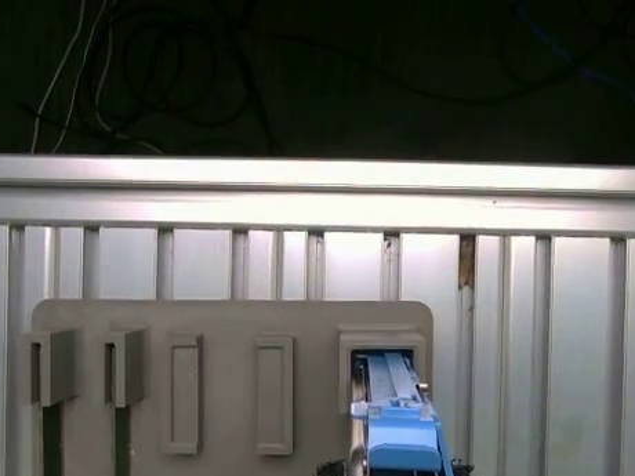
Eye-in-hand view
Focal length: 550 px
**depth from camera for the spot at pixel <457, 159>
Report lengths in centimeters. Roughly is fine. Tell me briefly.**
Around 110 centimetres.

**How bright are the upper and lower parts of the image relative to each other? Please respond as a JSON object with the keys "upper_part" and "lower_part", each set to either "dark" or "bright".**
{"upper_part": "dark", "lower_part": "bright"}

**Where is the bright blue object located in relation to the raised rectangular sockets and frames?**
The bright blue object is at the opening of the rightmost raised rectangular socket.

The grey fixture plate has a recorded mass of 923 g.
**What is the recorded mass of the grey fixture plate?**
The recorded mass of the grey fixture plate is 923 g.

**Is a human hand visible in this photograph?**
No, none is visible.

